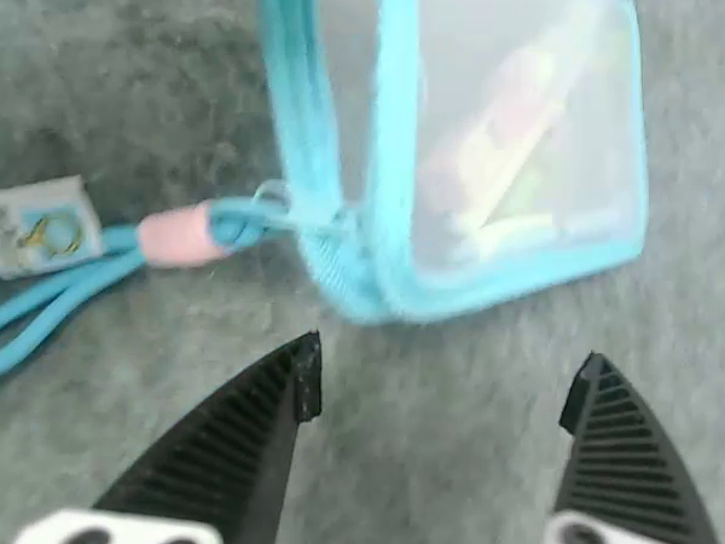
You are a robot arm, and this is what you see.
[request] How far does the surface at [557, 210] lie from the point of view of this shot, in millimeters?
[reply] 261 millimeters
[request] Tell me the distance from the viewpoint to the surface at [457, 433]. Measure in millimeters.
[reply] 224 millimeters
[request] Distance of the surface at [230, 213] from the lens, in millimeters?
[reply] 174 millimeters
